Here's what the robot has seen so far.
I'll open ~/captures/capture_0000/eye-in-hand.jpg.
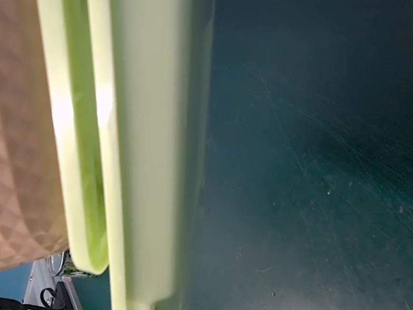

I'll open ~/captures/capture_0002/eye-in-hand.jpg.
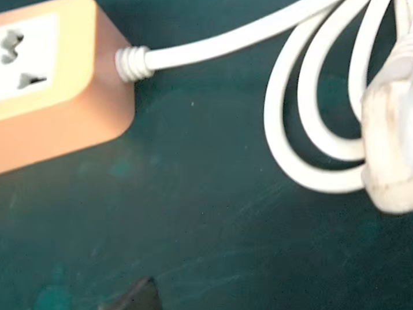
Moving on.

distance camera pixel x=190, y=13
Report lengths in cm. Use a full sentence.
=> The picture puts pixel x=190, y=13 at a depth of 20.1 cm.
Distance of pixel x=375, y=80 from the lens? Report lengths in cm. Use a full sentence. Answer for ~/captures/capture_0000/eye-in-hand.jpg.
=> Measured from the camera, pixel x=375, y=80 is 25.7 cm away.
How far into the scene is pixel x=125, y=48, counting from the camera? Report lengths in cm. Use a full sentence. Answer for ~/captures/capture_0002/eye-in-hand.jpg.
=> Pixel x=125, y=48 lies at roughly 18.5 cm from the camera.
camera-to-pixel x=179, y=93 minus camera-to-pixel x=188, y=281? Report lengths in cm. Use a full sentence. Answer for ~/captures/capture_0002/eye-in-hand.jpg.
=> The additional distance from the camera to pixel x=179, y=93, beyond pixel x=188, y=281, is 3.2 cm.
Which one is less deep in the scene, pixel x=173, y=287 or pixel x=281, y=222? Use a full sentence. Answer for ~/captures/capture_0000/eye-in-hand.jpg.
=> Between pixel x=173, y=287 and pixel x=281, y=222, the one that comes first in depth is pixel x=173, y=287.
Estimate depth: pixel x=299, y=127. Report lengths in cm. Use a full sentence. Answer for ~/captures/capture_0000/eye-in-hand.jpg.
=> The range from the camera to pixel x=299, y=127 is 29.3 cm.
